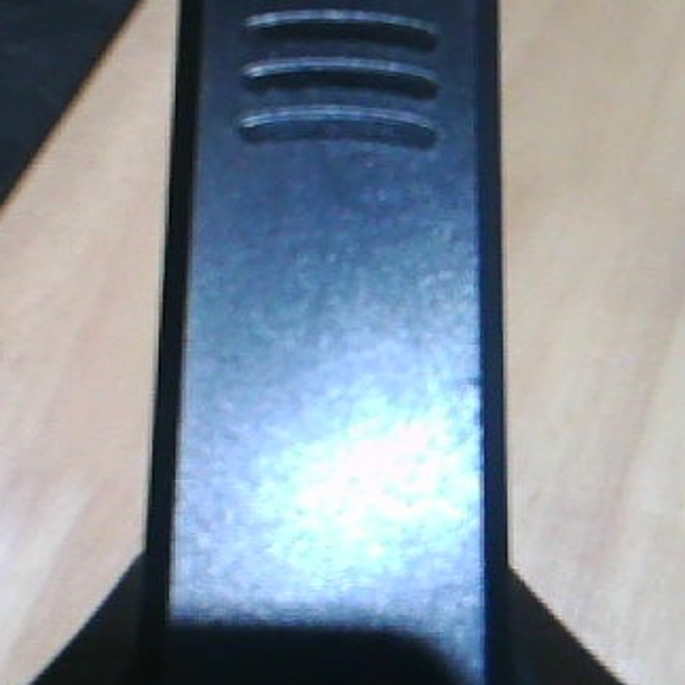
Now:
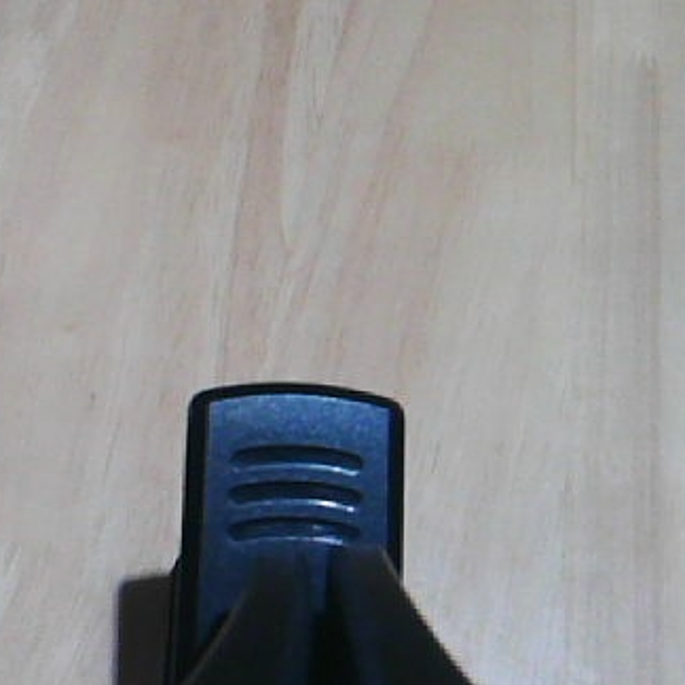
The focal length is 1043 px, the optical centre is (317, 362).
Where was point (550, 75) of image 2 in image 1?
[628, 112]
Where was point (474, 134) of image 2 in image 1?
[539, 166]
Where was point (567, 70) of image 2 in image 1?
[647, 109]
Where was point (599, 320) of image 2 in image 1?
[606, 353]
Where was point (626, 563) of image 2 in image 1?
[569, 567]
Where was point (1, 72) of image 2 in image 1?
[148, 82]
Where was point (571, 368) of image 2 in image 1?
[568, 393]
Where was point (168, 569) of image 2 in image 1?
hidden
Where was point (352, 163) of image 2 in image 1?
hidden
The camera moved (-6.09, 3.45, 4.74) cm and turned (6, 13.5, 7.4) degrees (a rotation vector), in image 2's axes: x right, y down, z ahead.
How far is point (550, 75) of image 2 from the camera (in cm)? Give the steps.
Same point in image 1: (628, 112)
Lens distortion: small
Corrected for the turn = (628, 112) rotated by (-6, -13.5, -7.4) degrees = (345, 212)
Parallax in x = 345 - 550 = -205 px
Pixels from centre = 345 - 317 = 28 px
Depth = (focal length * move right - pixels from centre * move ahead) / parallax = (1043 * (-6.09) - 28 * 4.74) / (-205) = (-6351.87 - 132.72) / (-205) = -6484.59 / (-205) = 31.6 cm
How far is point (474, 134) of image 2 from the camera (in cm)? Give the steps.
Same point in image 1: (539, 166)
Lens distortion: small
Corrected for the turn = (539, 166) rotated by (-6, -13.5, -7.4) degrees = (270, 270)
Parallax in x = 270 - 474 = -204 px
Pixels from centre = 270 - 317 = -47 px
Depth = (focal length * move right - pixels from centre * move ahead) / parallax = (1043 * (-6.09) - (-47) * 4.74) / (-204) = (-6351.87 - (-222.78)) / (-204) = -6129.09 / (-204) = 30.0 cm
